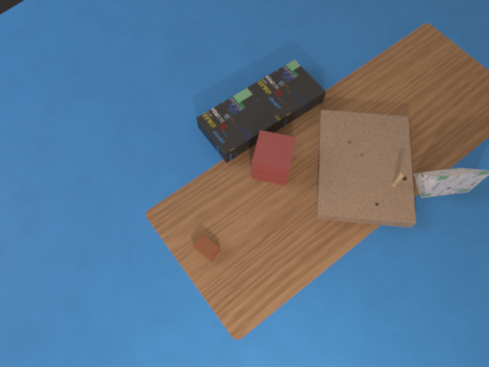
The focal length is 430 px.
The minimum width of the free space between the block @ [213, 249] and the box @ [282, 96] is 5 inches.
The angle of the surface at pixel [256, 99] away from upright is 90 deg.
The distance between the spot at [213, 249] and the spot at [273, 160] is 6 inches.
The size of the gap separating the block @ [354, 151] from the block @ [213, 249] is 6 inches.
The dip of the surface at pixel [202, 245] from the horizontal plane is 1 deg.
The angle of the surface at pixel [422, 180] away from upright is 0 deg.
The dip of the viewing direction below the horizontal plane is 65 deg.
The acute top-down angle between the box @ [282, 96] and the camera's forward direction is 55 deg.
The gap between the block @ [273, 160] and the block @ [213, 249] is 5 inches.
